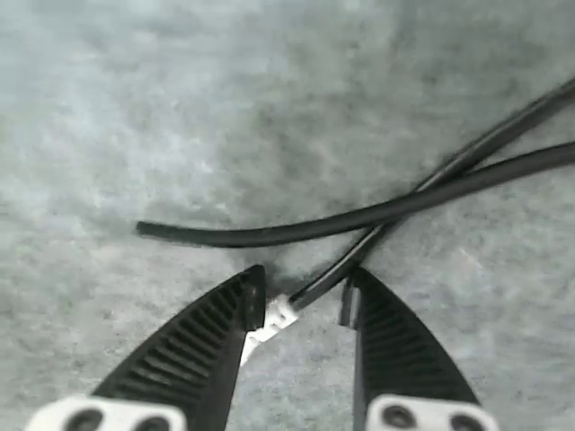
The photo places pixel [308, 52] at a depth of eighty-nine millimetres.
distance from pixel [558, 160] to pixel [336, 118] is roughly fifty-six millimetres
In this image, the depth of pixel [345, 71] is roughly ninety-two millimetres.
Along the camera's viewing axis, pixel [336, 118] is ninety-seven millimetres out.
